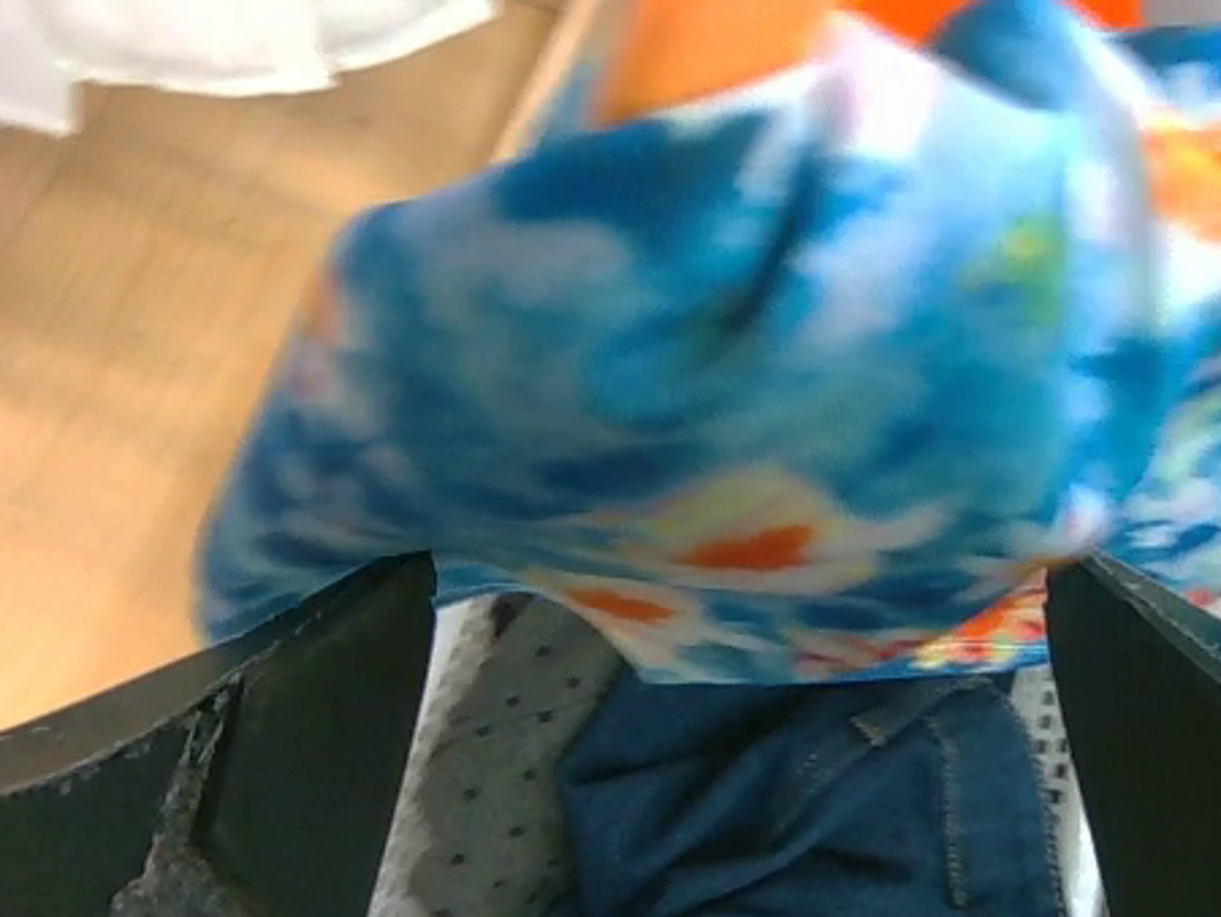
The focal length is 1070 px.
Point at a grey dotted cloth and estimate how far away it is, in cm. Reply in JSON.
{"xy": [495, 866], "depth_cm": 37.2}
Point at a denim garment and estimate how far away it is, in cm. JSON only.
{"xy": [820, 902], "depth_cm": 35.1}
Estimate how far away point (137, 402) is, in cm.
49.8
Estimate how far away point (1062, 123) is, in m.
0.085
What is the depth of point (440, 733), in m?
0.381
